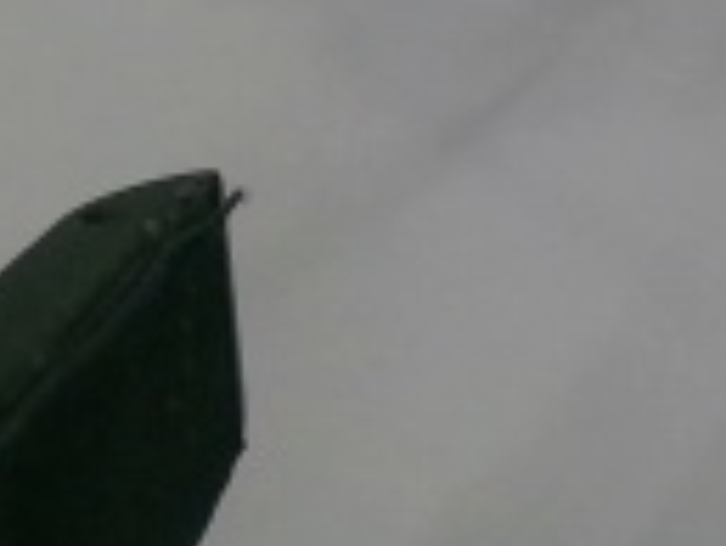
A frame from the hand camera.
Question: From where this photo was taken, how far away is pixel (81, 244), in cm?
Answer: 9.2

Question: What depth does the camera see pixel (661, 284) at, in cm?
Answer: 20.6

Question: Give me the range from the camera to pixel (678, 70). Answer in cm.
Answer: 23.4

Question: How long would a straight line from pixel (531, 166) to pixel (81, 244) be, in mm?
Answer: 143

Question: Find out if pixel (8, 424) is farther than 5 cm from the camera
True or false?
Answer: true

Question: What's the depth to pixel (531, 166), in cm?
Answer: 22.5

